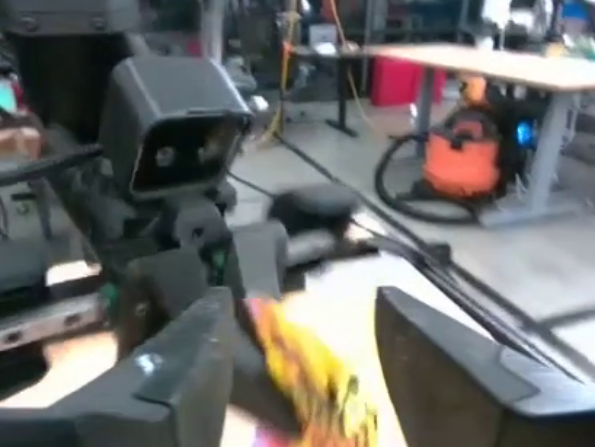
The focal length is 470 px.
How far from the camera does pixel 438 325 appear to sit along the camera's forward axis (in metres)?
0.085

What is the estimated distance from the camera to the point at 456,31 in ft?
16.044

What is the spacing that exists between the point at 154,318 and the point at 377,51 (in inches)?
160.69

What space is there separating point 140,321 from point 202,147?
0.070m

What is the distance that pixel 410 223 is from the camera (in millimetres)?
2804

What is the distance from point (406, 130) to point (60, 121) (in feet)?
14.667

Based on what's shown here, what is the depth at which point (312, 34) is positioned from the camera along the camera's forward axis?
426.1cm

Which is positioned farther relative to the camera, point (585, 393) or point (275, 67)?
point (275, 67)

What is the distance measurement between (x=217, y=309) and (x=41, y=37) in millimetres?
159

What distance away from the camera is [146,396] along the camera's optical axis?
0.193 ft

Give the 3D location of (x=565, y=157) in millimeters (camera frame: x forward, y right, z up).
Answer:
(3388, 1854, 453)

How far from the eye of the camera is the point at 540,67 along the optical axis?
2.669 meters

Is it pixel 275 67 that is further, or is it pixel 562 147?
pixel 275 67

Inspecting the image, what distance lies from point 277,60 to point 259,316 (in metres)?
4.261

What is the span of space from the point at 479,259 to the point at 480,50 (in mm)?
1993

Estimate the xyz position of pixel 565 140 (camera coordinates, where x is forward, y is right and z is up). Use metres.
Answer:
(3.055, 1.670, 0.518)

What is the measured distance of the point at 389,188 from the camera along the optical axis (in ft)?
10.708

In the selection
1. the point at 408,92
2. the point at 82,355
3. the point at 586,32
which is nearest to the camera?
the point at 82,355

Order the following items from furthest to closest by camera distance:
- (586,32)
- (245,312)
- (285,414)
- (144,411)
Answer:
(586,32)
(245,312)
(285,414)
(144,411)

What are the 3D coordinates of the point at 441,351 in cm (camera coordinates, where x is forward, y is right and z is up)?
(7.6, 2.3, -2.0)

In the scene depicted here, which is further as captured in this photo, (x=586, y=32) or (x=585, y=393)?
(x=586, y=32)

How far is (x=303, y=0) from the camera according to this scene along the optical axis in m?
4.320

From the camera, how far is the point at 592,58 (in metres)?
2.918
